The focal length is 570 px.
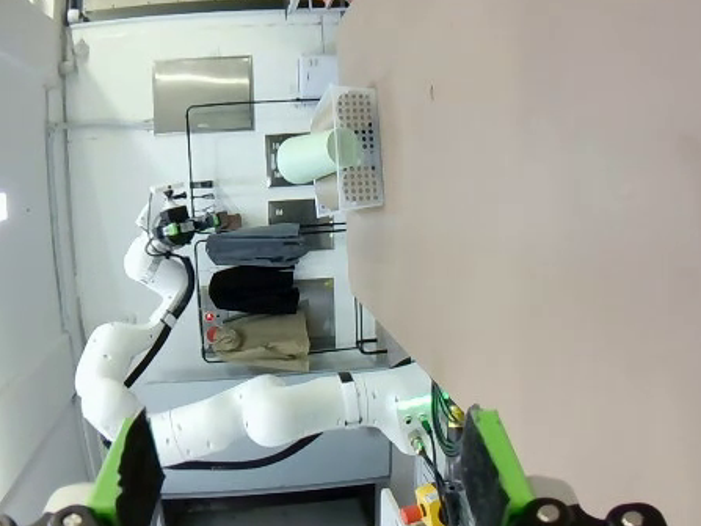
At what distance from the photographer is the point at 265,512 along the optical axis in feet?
15.907

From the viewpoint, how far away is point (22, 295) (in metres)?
3.149

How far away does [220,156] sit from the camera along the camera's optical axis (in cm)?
409.7

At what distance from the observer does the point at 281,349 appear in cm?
413.3

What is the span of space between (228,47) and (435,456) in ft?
12.184

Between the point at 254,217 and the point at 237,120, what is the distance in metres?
0.744

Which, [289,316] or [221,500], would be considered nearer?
[289,316]

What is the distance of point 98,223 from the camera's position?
4025 millimetres

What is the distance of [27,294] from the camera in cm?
324.1

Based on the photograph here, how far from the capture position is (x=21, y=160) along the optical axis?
312.3 cm

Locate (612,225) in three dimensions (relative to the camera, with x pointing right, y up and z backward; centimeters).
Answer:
(16.8, 2.3, -33.8)

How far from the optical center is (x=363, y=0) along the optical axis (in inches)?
35.90

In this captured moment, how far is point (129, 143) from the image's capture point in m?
3.965

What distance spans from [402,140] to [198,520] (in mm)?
4944

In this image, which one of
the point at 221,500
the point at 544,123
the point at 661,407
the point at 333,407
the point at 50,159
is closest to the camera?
the point at 661,407

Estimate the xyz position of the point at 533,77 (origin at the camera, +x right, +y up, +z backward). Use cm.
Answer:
(14.5, 14.2, -41.2)

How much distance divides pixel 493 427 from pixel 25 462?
3693mm

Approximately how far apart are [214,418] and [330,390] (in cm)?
23.0

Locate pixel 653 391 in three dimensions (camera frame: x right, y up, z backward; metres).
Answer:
(0.182, -0.077, -0.302)

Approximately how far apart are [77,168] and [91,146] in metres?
0.202

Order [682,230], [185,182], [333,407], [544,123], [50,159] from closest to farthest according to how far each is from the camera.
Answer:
[682,230]
[544,123]
[333,407]
[50,159]
[185,182]

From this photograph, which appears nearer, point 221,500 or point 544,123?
point 544,123

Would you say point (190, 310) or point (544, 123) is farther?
point (190, 310)
